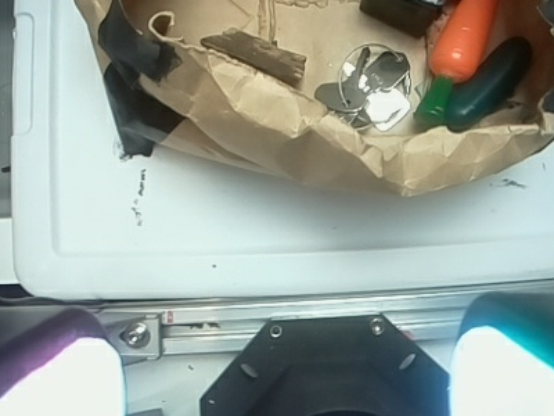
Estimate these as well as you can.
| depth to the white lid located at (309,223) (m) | 0.30 |
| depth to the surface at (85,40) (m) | 0.30 |
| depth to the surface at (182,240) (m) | 0.30 |
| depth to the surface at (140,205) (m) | 0.30 |
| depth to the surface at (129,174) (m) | 0.30 |
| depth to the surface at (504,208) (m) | 0.29 |
